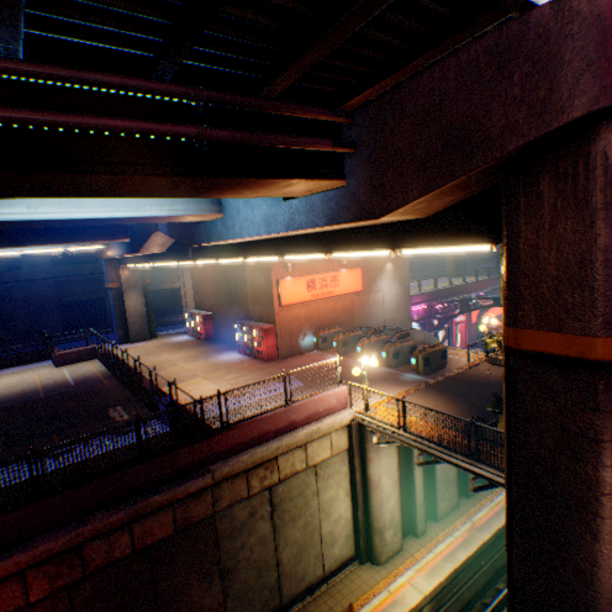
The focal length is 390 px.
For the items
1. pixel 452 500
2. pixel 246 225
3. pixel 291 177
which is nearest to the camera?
pixel 291 177

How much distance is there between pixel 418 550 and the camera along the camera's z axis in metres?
16.6

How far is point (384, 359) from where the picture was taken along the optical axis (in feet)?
66.0

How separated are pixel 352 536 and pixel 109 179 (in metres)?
15.9

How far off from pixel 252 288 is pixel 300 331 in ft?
13.2

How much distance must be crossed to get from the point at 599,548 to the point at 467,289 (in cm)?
3926

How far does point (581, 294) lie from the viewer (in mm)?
5553

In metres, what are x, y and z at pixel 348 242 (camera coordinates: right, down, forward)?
(1.05, -1.63, 10.08)

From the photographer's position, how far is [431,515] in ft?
60.3

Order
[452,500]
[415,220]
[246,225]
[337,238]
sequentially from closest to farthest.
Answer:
[415,220] → [337,238] → [246,225] → [452,500]

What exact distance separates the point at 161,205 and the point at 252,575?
12.2m

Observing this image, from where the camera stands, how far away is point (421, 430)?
12999 millimetres

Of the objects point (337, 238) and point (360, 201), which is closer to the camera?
point (360, 201)

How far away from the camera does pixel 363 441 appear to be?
15.3m

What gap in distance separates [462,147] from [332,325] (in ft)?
65.7

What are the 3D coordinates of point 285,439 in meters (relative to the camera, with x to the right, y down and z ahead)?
(-0.72, 4.49, 13.39)

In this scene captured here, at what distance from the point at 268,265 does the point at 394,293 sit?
10858 millimetres

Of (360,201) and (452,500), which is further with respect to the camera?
(452,500)

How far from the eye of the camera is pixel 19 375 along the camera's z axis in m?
23.8

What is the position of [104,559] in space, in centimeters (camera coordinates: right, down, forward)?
(-530, 662, 1016)

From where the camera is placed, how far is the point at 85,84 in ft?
15.3

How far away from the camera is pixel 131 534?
10.6 metres

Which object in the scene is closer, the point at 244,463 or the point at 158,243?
the point at 244,463
